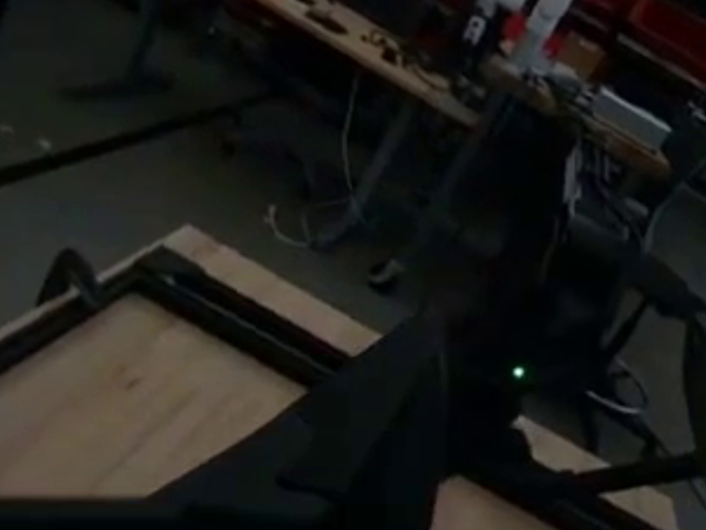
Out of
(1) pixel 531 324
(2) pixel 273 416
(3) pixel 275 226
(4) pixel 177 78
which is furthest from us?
(4) pixel 177 78

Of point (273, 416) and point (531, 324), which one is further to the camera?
point (273, 416)

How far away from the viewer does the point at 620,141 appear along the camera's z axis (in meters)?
2.72

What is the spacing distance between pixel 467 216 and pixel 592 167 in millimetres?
2748

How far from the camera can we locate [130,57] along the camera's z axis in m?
3.88

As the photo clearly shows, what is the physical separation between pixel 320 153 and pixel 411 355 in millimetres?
3650

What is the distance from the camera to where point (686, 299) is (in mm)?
2760

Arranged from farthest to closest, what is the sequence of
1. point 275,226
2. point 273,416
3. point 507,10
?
point 275,226
point 507,10
point 273,416

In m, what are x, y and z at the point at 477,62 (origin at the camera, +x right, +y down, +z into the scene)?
(0.472, -0.775, 2.839)

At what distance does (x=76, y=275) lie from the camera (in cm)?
84.1

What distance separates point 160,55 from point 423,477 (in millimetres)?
4310

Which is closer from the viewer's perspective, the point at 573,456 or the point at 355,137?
the point at 573,456

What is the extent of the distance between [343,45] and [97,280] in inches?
88.32

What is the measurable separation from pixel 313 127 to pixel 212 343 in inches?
122.55

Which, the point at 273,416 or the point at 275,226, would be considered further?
the point at 275,226

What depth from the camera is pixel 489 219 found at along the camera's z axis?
3516 mm

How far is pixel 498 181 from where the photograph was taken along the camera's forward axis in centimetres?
328.0

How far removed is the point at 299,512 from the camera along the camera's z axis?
0.06 meters

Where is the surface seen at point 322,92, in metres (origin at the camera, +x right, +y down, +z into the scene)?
(-0.129, -0.781, 3.494)

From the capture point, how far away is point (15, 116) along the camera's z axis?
9.527ft

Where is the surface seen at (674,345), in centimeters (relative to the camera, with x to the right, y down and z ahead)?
(171.7, 44.5, 387.3)

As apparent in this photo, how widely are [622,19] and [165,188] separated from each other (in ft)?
10.07

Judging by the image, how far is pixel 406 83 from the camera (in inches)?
114.05
